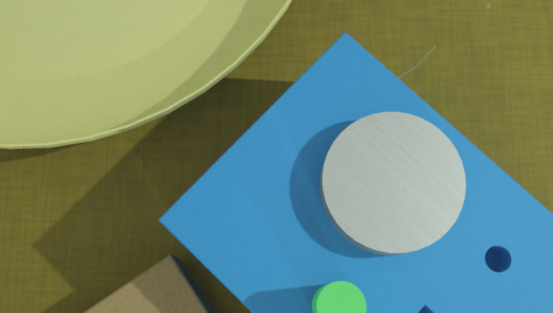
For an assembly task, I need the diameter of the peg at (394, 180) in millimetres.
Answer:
50
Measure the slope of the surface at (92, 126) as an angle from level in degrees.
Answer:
34
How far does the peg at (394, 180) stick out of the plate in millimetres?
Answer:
11
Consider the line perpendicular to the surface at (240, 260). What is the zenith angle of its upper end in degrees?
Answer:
0
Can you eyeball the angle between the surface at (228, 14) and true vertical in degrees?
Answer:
69
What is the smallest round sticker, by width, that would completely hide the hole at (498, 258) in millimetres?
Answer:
9
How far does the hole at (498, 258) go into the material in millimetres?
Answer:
10
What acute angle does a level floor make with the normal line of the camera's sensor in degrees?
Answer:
78
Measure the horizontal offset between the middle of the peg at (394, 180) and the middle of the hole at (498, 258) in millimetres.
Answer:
46
